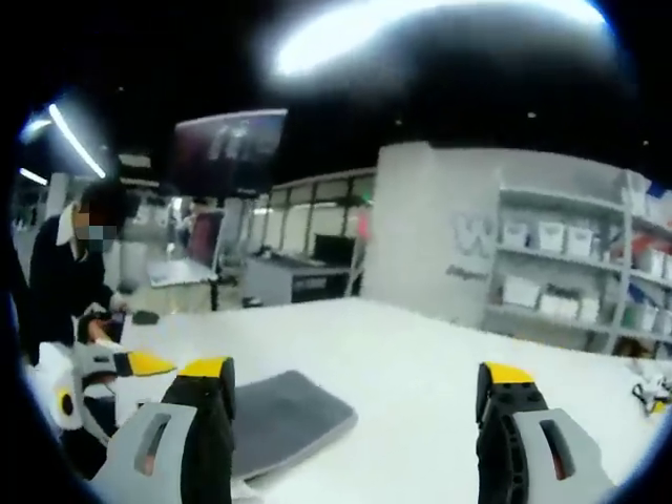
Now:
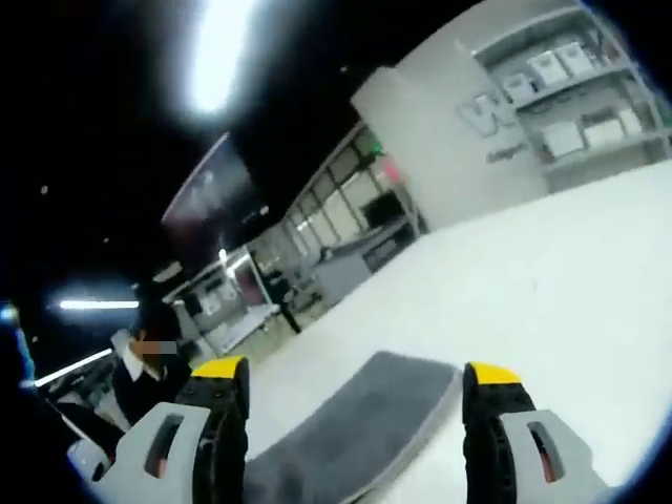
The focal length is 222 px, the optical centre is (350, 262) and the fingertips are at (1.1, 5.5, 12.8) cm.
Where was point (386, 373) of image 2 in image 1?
[301, 390]
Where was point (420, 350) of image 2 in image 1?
[330, 386]
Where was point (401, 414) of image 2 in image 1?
[307, 424]
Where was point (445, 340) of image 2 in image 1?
[349, 389]
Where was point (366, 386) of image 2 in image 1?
[282, 392]
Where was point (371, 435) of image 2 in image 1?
[279, 430]
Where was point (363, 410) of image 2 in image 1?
[276, 408]
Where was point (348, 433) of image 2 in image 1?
[259, 420]
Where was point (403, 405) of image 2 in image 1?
[308, 418]
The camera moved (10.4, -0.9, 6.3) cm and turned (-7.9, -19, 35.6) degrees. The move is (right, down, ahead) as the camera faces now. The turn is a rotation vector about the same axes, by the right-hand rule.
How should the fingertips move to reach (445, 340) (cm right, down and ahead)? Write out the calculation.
Same point in image 1: (349, 389)
Lens distortion: significant, but it mostly cancels in the depth
With the camera's turn undone = (349, 389) rotated by (7.9, 19, -35.6) degrees = (489, 317)
Parallax in x = 489 - 445 = 44 px
Pixels from centre = 489 - 350 = 139 px
Depth = (focal length · move right - pixels from centre · move ahead) / parallax = (222 · 10.4 - 139 · 6.3) / 44 = (2308.8 - 875.7) / 44 = 1433.1 / 44 = 32.6 cm
Right of the camera ≈ 15.6 cm
Down from the camera ≈ 12.8 cm
Offset = (right, down, depth) - fingertips = (15.6, 12.8, 32.6) - (1.1, 5.5, 12.8) = (14.5, 7.3, 19.8) cm
Would closing now pinch that exact spot? no
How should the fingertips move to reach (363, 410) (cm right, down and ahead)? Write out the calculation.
Same point in image 1: (276, 408)
Lens distortion: significant, but it mostly cancels in the depth
With the camera's turn undone = (276, 408) rotated by (7.9, 19, -35.6) degrees = (432, 363)
Parallax in x = 432 - 363 = 69 px
Pixels from centre = 432 - 350 = 82 px
Depth = (focal length · move right - pixels from centre · move ahead) / parallax = (222 · 10.4 - 82 · 6.3) / 69 = (2308.8 - 516.6) / 69 = 1792.2 / 69 = 26.0 cm
Right of the camera ≈ 1.8 cm
Down from the camera ≈ 20.5 cm
Offset = (right, down, depth) - fingertips = (1.8, 20.5, 26.0) - (1.1, 5.5, 12.8) = (0.7, 15.0, 13.2) cm
Would closing now pinch that exact spot? no
